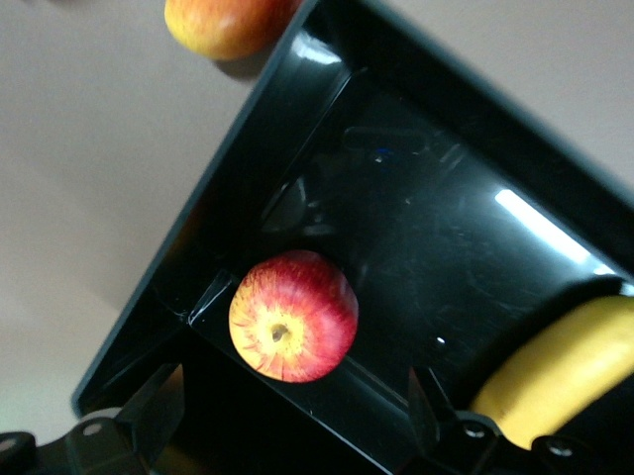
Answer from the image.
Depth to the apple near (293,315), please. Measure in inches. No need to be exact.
Approximately 8 in.

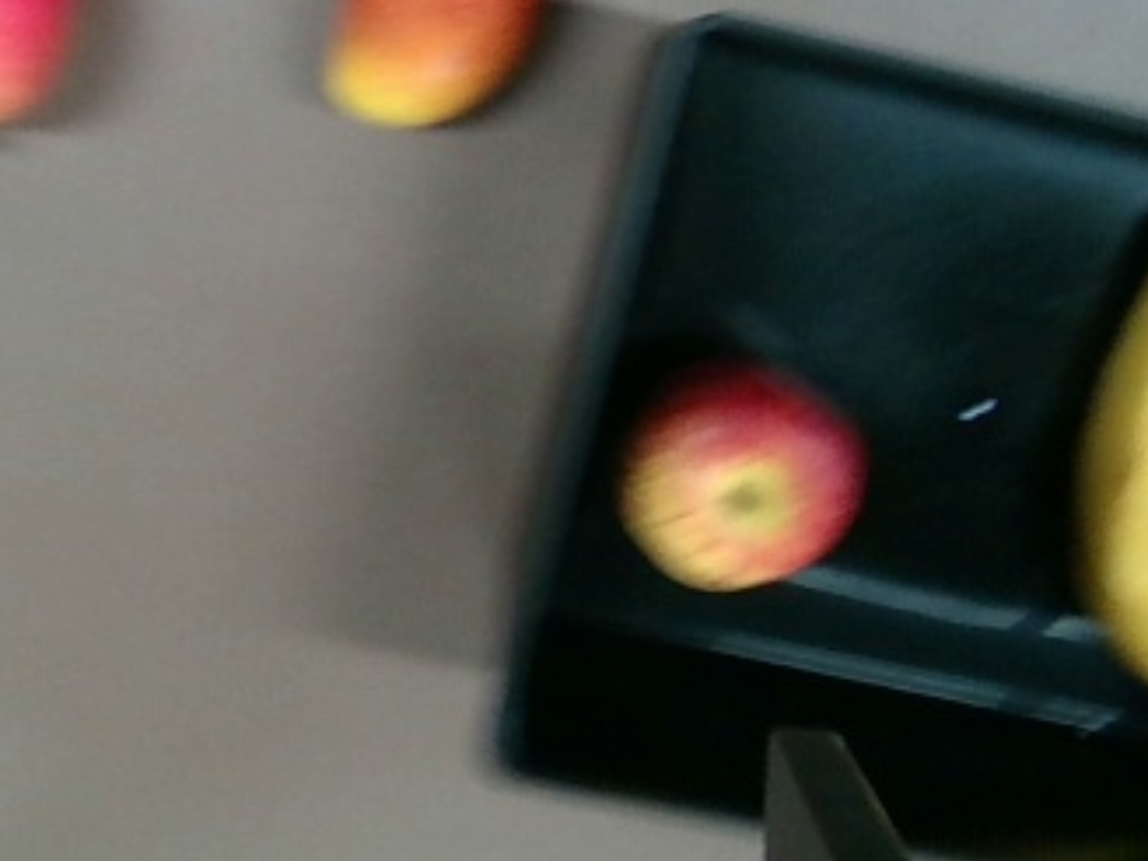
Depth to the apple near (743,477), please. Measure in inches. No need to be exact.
Approximately 17 in.

